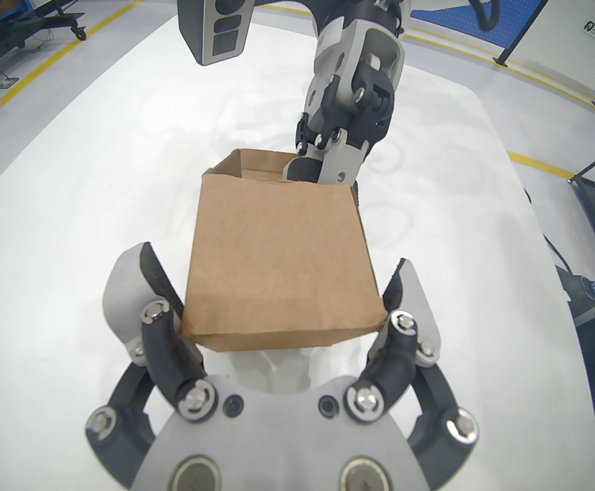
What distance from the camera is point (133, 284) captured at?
0.263 feet

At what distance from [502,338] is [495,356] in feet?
0.067

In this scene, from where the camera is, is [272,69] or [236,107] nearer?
[236,107]

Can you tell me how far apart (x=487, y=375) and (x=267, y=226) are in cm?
21.2

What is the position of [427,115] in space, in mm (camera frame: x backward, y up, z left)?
(-330, 206, -221)

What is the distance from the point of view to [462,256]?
216mm

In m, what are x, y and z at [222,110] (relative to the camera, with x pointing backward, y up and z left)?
(-0.263, 0.166, 0.075)

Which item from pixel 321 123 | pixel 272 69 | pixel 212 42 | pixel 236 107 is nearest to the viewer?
pixel 212 42

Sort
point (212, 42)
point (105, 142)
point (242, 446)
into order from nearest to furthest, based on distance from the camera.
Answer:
point (242, 446) → point (212, 42) → point (105, 142)

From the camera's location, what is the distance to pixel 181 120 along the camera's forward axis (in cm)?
24.6

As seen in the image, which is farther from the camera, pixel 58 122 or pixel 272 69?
pixel 272 69

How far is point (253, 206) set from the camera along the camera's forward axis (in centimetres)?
10.7

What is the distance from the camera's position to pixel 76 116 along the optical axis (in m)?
0.228

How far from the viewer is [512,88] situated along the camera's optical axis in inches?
72.02

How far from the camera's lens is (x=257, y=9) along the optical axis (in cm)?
200.4

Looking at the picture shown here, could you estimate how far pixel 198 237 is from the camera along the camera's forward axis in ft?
0.310

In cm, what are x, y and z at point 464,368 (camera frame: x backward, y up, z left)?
(-16.5, -9.3, -14.1)

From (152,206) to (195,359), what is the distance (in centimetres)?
16.1

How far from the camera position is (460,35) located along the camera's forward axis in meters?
2.136

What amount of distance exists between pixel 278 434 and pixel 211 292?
50mm

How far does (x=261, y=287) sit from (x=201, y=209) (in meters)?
0.047

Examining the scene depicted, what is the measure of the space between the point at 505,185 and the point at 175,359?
16.27 inches

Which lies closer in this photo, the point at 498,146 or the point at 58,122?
the point at 58,122
